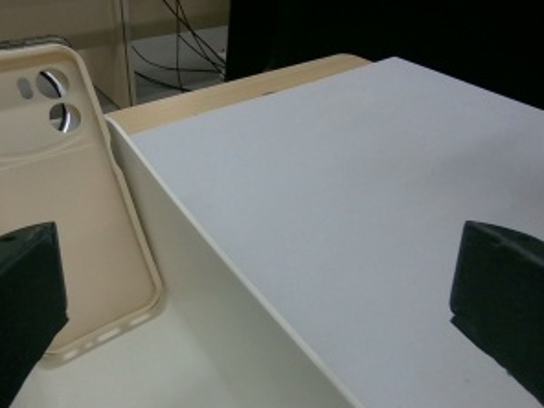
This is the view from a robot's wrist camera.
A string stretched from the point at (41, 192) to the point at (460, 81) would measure 600 mm.
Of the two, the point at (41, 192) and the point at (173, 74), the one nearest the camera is the point at (41, 192).
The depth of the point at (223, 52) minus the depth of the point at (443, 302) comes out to 1604 mm.
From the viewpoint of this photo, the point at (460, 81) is 621 mm away.
